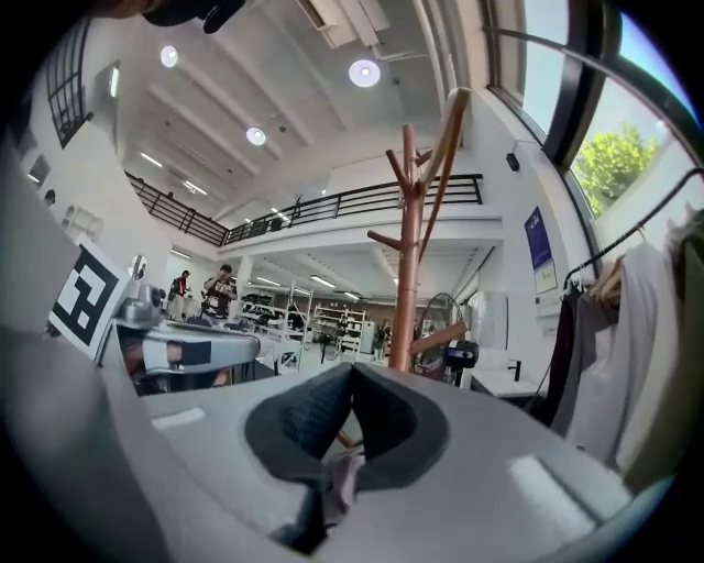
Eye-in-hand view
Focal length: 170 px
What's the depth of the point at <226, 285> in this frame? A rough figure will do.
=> Maybe 2.1 metres.
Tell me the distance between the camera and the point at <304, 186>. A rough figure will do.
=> Approximately 4.2 metres.
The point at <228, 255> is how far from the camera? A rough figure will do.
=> Around 4.3 metres.
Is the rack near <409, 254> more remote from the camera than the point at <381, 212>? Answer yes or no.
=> no
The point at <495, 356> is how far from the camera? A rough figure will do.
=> It's 1.3 metres away.
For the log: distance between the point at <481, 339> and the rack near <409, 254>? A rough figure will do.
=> Looks like 2.1 metres.
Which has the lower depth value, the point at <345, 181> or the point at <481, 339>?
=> The point at <481, 339>.
